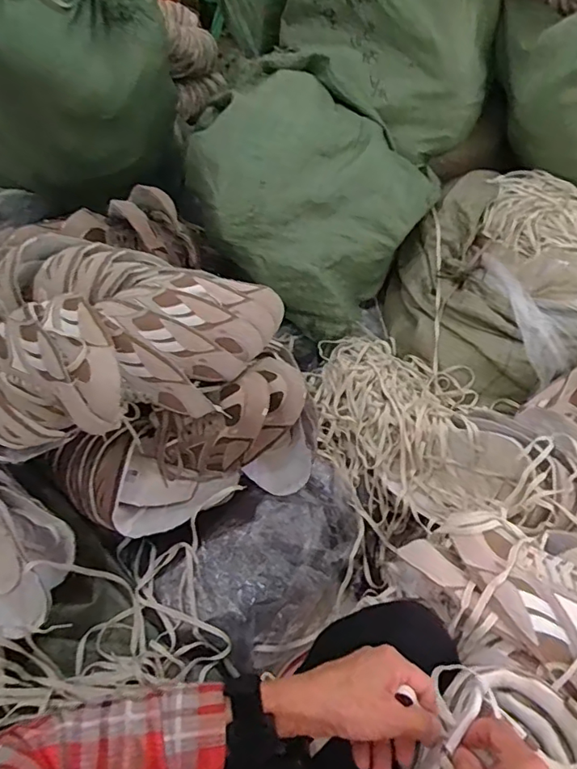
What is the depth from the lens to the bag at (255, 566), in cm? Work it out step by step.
Edges: (332, 466), (198, 618)
True span across the view ≈ 32.0 cm
Span in pixels = √((332 − 198)² + (618 − 466)²) = 203 px
Focal length ≈ 520 px
Distance from the camera = focal length × true span ÷ span in pixels = 520 × 32.0 ÷ 203 = 82.0 cm
